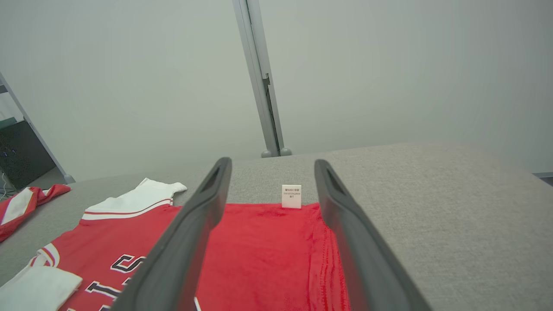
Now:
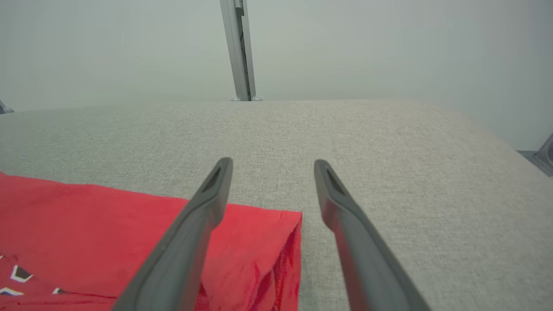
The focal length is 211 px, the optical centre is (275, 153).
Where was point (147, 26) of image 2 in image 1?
[191, 101]
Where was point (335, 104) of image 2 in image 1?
[361, 152]
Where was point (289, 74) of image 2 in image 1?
[312, 125]
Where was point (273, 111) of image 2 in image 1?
[308, 165]
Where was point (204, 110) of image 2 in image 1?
[249, 169]
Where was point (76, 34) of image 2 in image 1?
[133, 112]
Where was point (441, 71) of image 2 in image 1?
[454, 106]
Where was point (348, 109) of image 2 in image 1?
[374, 156]
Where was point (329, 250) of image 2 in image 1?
hidden
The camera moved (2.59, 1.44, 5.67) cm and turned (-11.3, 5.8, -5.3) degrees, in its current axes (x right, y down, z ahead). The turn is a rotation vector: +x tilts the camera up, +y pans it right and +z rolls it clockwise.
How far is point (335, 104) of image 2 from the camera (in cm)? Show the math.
In image 1: (361, 152)
Lens distortion: small
Without the rotation = (361, 152) rotated by (11.3, -5.8, 5.3) degrees = (340, 118)
Shift in y = 118 − 104 = 14 px
Pixels from centre = 118 − 153 = -35 px
Depth = (focal length × move down − pixels from centre × move ahead) / shift = (211 × 1.44 − (-35) × 5.67) / 14 = (303.84 − (-198.45)) / 14 = 502.29 / 14 = 35.9 cm
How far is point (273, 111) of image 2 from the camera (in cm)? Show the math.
In image 1: (308, 165)
Lens distortion: small
Without the rotation = (308, 165) rotated by (11.3, -5.8, 5.3) degrees = (287, 125)
Shift in x = 287 − 273 = 14 px
Pixels from centre = 287 − 275 = 12 px
Depth = (focal length × move right − pixels from centre × move ahead) / shift = (211 × 2.59 − 12 × 5.67) / 14 = (546.49 − 68.04) / 14 = 478.45 / 14 = 34.2 cm
